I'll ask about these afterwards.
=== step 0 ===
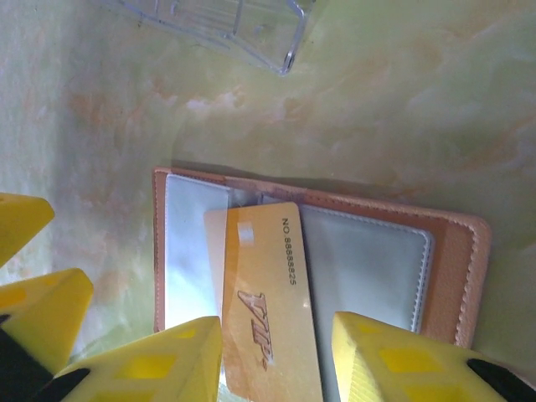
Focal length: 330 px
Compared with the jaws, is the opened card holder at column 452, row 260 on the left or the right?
Right, as far as I can tell.
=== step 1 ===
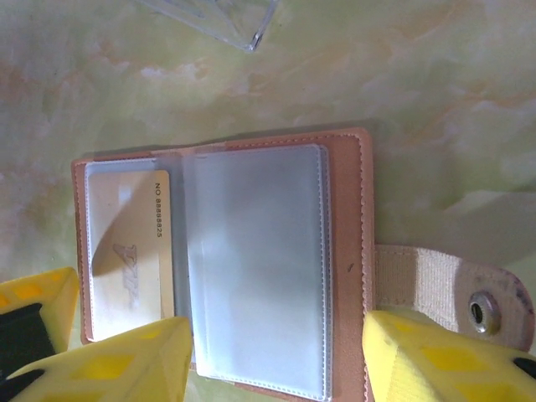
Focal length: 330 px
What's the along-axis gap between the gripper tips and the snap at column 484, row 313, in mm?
Around 7 mm to go.
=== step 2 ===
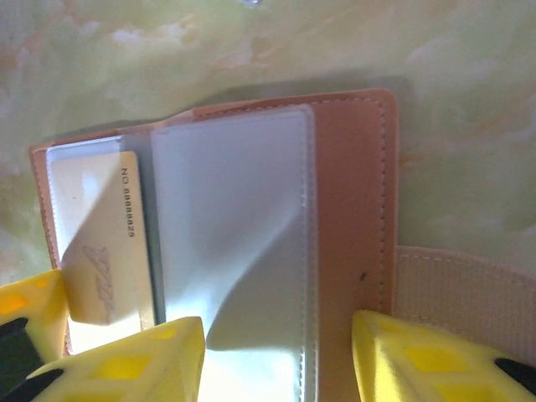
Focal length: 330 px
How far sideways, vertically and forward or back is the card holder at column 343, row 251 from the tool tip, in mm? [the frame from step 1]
25 mm right, 6 mm up and 31 mm forward from the fingertips.
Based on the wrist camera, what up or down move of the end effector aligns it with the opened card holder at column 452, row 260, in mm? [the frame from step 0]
Roughly 17 mm up.
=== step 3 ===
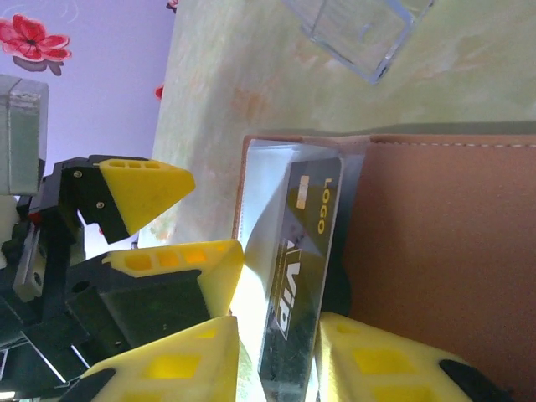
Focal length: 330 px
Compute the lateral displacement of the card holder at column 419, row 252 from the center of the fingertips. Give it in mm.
Close to 39 mm right.
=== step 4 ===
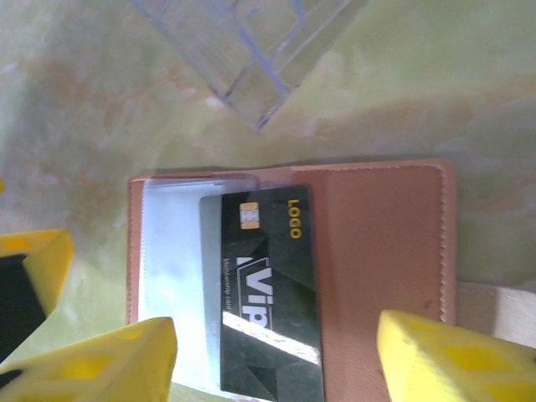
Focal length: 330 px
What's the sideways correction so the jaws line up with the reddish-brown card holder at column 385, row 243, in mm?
Something like 41 mm right.
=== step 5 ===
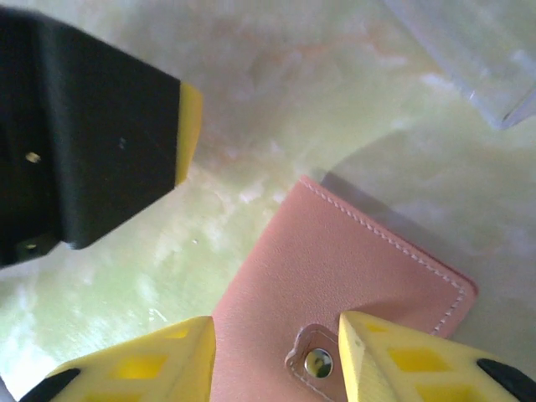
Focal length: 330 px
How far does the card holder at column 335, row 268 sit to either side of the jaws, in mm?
Roughly 21 mm right.
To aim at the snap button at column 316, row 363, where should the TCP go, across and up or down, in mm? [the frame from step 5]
That's 14 mm right and 24 mm down.
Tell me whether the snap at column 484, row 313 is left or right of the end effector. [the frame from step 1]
Right, no doubt.
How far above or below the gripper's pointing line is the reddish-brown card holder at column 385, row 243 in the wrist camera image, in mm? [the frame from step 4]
Moving 7 mm up aligns it.
